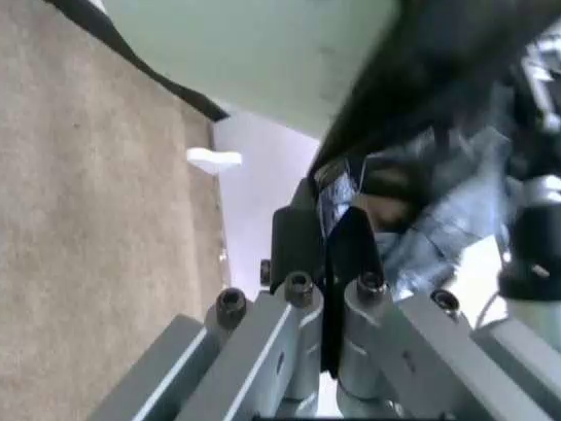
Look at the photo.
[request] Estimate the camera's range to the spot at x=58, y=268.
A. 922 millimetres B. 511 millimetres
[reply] B
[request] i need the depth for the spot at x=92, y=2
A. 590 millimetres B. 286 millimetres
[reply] A
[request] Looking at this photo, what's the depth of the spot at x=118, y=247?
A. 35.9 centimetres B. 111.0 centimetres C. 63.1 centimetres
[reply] C
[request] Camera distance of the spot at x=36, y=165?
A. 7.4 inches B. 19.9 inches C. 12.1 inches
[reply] B
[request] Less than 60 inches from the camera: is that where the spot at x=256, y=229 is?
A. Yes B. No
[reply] A
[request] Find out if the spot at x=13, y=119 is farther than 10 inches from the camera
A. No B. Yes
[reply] B
